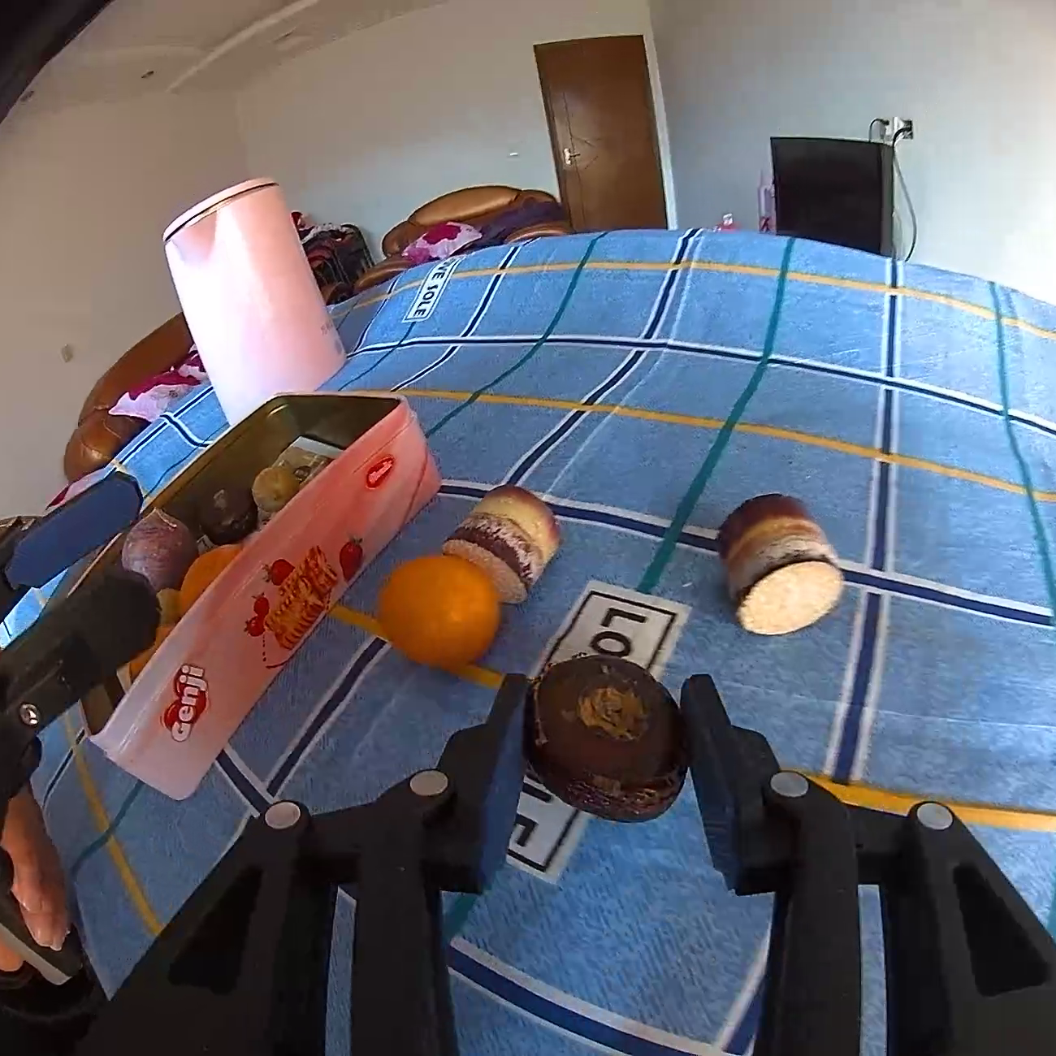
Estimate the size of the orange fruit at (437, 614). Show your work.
True span ≈ 3.4 cm
Edge pixels: (427, 665), (449, 555)
Span in pixels = sqrt((449 - 427)^2 + (665 - 555)^2) = 112 px
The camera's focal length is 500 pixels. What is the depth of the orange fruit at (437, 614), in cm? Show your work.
Distance from the camera = focal length * true span / span in pixels = 500 * 3.4 / 112 = 15.2 cm
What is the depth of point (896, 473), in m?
0.193
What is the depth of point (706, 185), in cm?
267.8
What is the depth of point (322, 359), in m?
0.376
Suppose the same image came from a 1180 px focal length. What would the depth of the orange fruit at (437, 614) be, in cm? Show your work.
Distance from the camera = focal length * true span / span in pixels = 1180 * 3.4 / 112 = 35.8 cm
